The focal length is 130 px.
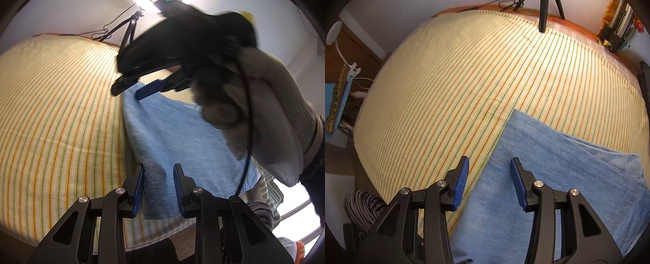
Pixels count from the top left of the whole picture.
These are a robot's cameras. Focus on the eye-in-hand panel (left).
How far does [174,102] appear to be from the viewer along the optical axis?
0.893 feet

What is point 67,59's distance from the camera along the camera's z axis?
19.5 cm

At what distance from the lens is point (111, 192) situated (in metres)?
0.072

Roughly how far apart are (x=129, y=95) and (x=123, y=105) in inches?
1.21

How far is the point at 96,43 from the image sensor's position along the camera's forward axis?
1.051 ft

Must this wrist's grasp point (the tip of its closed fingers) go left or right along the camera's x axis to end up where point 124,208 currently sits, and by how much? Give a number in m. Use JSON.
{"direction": "left", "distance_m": 0.022}

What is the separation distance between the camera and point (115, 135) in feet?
0.518

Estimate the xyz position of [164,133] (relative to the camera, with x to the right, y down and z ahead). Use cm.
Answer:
(0.5, 0.0, 20.3)

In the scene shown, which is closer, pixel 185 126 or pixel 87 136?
pixel 87 136

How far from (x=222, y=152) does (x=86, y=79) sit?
1.069 feet

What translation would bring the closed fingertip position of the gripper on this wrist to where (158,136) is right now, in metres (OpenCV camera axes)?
(-0.003, -0.032, 0.061)

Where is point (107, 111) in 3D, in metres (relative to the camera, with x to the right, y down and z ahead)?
(-0.080, -0.034, 0.175)

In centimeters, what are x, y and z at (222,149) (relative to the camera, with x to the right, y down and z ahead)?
(14.6, 3.6, 27.7)

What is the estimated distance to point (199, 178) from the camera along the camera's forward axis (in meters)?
0.189

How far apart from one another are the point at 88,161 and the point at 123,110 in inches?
3.63

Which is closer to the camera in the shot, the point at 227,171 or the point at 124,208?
the point at 124,208

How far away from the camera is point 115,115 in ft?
0.583

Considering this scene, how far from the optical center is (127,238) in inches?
3.64

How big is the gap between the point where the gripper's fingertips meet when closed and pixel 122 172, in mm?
44

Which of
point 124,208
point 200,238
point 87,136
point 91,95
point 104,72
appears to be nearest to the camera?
point 200,238

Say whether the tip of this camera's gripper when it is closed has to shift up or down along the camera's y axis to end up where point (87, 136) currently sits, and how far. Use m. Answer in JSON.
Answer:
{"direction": "up", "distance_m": 0.032}

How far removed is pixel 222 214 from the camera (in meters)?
0.060

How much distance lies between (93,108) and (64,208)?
0.138m

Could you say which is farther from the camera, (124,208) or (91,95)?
(91,95)

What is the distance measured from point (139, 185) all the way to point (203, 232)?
0.186 feet

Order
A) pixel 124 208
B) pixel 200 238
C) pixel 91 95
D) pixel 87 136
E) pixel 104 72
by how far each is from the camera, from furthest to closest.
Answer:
pixel 104 72 > pixel 91 95 > pixel 87 136 > pixel 124 208 > pixel 200 238

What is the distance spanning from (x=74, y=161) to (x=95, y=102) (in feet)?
0.336
